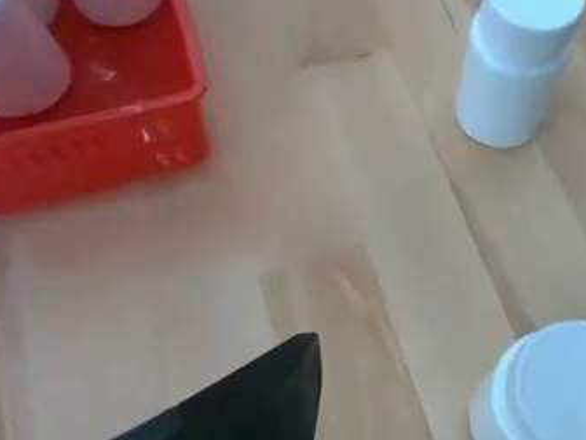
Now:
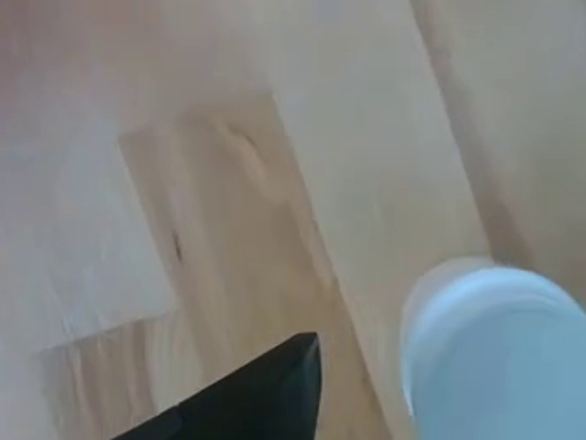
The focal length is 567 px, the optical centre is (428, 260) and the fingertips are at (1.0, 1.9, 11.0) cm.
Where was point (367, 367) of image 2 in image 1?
[430, 430]
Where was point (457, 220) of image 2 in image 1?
[494, 326]
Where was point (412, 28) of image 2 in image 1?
[453, 203]
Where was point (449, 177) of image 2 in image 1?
[485, 296]
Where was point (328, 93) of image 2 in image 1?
[401, 245]
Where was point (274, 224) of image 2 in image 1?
[363, 328]
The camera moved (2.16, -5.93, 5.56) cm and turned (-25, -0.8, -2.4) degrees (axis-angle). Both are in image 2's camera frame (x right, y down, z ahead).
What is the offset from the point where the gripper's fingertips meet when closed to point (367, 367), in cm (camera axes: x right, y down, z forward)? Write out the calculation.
Same point in image 1: (430, 430)
Lens distortion: small
Without the rotation = (430, 430) rotated by (25, 0.8, 2.4) degrees = (436, 177)
Disparity in y = 177 - 367 = -190 px
Pixels from centre = 177 - 260 = -83 px
Depth = (focal length · move down - pixels from centre · move ahead) / disparity = (567 · (-5.93) - (-83) · 5.56) / (-190) = (-3362.31 - (-461.48)) / (-190) = -2900.83 / (-190) = 15.3 cm
Right of the camera = (x - centre x) · depth / focal length = (367 - 428) · 15.3 / 567 = -1.6 cm
Down from the camera = (y - centre y) · depth / focal length = (367 - 260) · 15.3 / 567 = 2.9 cm
Offset = (right, down, depth) - fingertips = (-1.6, 2.9, 15.3) - (1.0, 1.9, 11.0) = (-2.6, 1.0, 4.3) cm
Is that point where the fingertips would close? no
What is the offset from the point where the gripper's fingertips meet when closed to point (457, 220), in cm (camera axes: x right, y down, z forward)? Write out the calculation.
Same point in image 1: (494, 326)
Lens distortion: small
Without the rotation = (494, 326) rotated by (25, 0.8, 2.4) degrees = (508, 75)
Disparity in y = 75 - 220 = -145 px
Pixels from centre = 75 - 260 = -185 px
Depth = (focal length · move down - pixels from centre · move ahead) / disparity = (567 · (-5.93) - (-185) · 5.56) / (-145) = (-3362.31 - (-1028.6)) / (-145) = -2333.71 / (-145) = 16.1 cm
Right of the camera = (x - centre x) · depth / focal length = (457 - 428) · 16.1 / 567 = 0.8 cm
Down from the camera = (y - centre y) · depth / focal length = (220 - 260) · 16.1 / 567 = -1.1 cm
Offset = (right, down, depth) - fingertips = (0.8, -1.1, 16.1) - (1.0, 1.9, 11.0) = (-0.2, -3.0, 5.1) cm
Is that point where the fingertips would close? no
